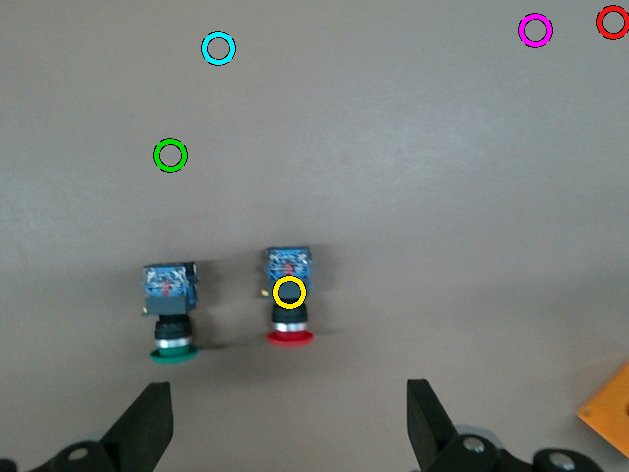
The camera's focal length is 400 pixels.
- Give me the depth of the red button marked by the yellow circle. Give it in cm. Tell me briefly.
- Maybe 31.0 cm.
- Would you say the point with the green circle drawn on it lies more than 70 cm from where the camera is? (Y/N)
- N.
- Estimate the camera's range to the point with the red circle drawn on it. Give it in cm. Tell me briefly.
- The point with the red circle drawn on it sits about 31.5 cm away.
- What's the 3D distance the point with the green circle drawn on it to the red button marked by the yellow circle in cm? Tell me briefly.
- Around 15.1 cm.
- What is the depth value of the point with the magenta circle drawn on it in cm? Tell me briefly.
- About 31.7 cm from the camera.
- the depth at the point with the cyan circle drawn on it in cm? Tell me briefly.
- I'd estimate 32.4 cm.
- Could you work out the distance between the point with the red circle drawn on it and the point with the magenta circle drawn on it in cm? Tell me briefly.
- Approximately 6.1 cm.
